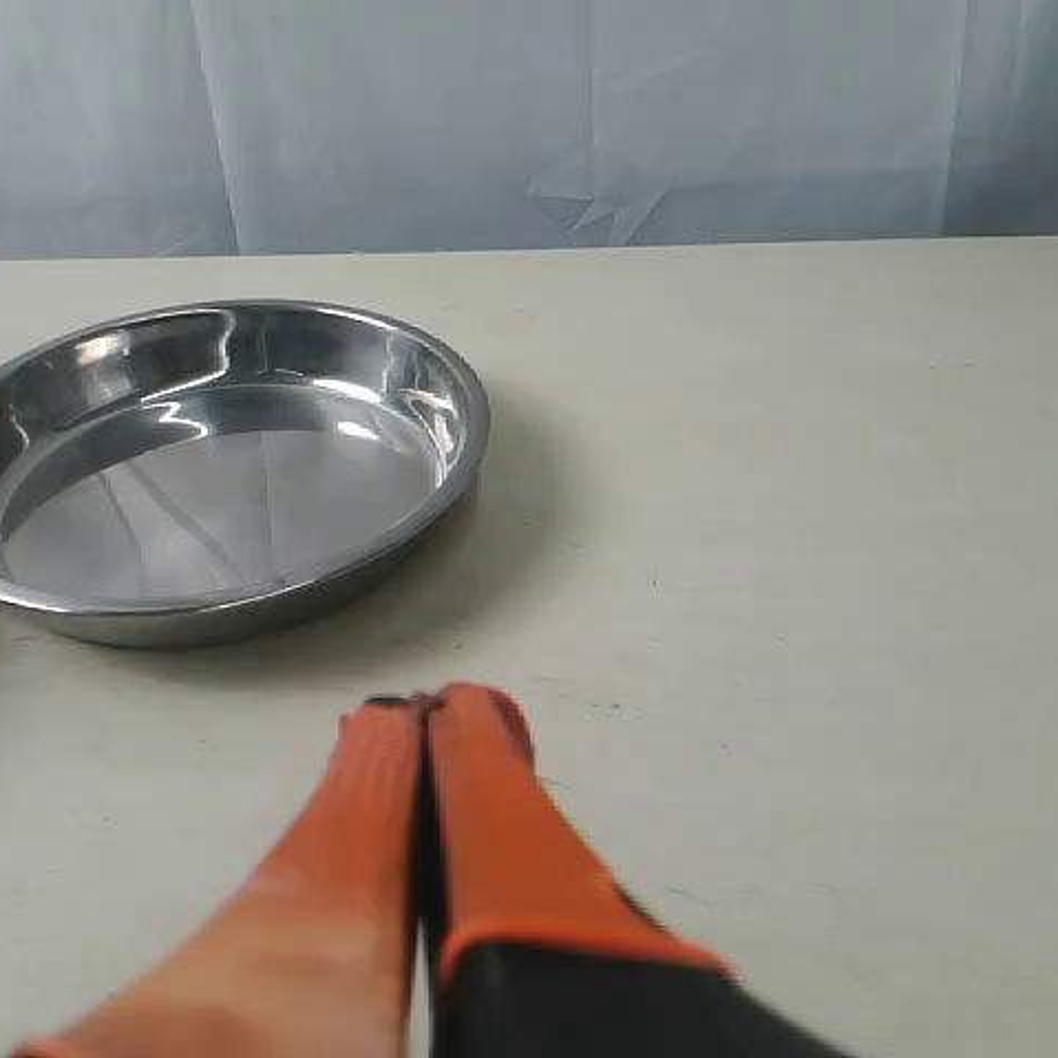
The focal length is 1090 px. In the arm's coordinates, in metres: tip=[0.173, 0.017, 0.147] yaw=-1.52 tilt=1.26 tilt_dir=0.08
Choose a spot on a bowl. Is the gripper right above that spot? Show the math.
Bowl: pixel (204, 460)
Where the gripper would land: below the image
Gap right in the image ≈ -0.115 m
Gap up in the image ≈ 0.325 m
Image right, in the arm's axes = (cos(yaw), sin(yaw)) = (cos(-1.52), sin(-1.52)) = (0.051, -0.999)
Image up, in the arm's axes = (-sin(yaw), cos(yaw)) = (0.999, 0.051)
Move = gap right × image right + gap up × image up = -0.115 × (0.051, -0.999) + 0.325 × (0.999, 0.051) = (0.319, 0.131) m
Goal = tip + move = (0.173, 0.017) + (0.319, 0.131) = (0.492, 0.148) m
Distance to move = √(0.319² + 0.131²) = 0.345 m
Lined up (within 0.02 m)? 0.345 ≥ 0.02, so no
